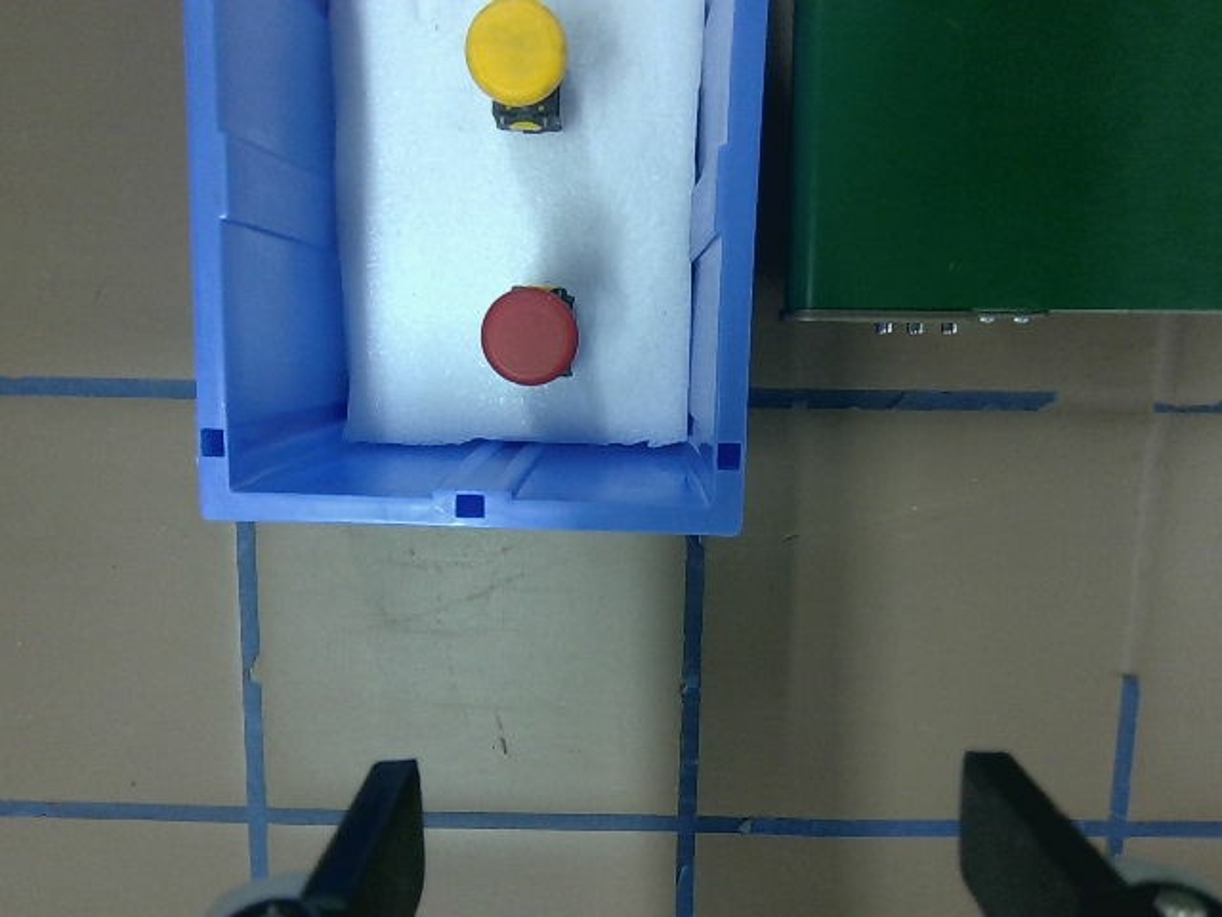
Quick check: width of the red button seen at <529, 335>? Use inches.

1.5

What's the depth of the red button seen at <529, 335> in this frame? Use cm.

34.3

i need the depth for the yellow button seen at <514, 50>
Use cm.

33.1

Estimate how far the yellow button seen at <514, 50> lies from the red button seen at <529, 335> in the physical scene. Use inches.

4.2

